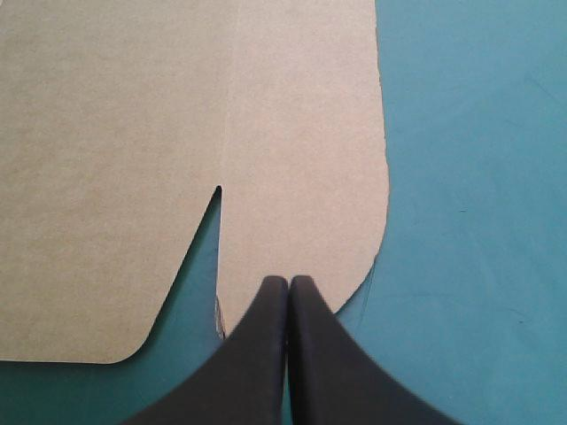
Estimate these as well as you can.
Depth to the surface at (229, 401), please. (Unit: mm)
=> 64mm
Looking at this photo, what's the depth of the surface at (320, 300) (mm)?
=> 102mm
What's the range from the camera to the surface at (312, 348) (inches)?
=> 3.2in
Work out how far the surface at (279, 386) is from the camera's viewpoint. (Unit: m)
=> 0.071m
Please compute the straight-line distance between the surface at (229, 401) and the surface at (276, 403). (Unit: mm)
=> 7mm
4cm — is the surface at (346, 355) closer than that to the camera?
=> No
